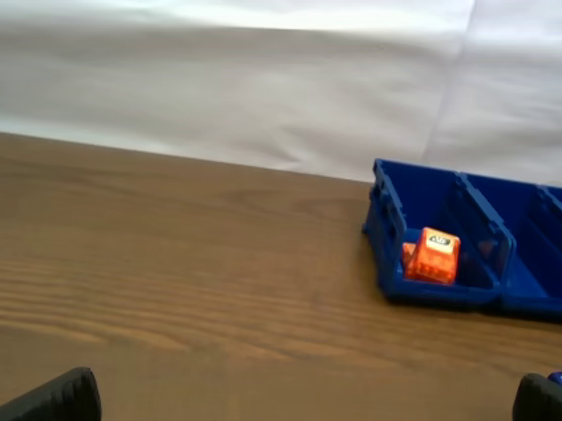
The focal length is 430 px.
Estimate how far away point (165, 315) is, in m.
0.34
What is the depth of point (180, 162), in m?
0.58
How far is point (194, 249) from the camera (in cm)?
42.5
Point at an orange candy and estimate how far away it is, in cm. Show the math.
Location: (432, 266)
Edge pixels: (413, 252), (458, 259)
Apparent span = √((458 − 413)² + (259 − 252)²) = 46 px
Physical span ≈ 4.1 cm
Depth = focal length × physical span ÷ apparent span = 430 × 4.1 ÷ 46 = 38.3 cm
